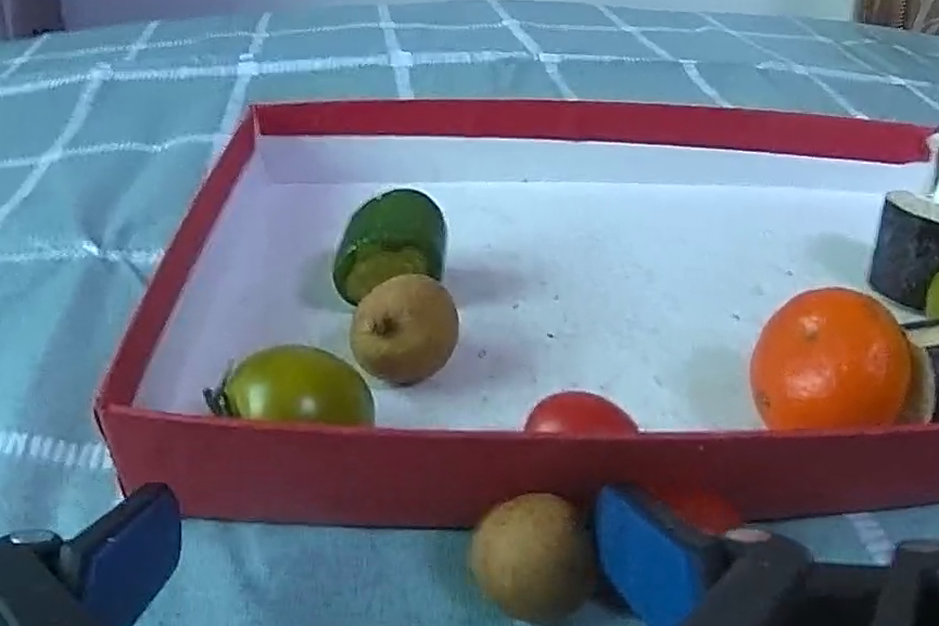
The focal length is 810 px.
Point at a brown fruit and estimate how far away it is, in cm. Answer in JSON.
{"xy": [403, 324], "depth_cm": 20.8}
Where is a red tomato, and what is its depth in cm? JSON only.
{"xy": [572, 413], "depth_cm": 17.6}
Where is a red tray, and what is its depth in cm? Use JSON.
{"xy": [626, 246], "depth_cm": 28.3}
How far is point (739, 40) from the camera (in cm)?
54.6
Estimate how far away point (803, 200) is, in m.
0.314
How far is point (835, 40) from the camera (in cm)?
57.3
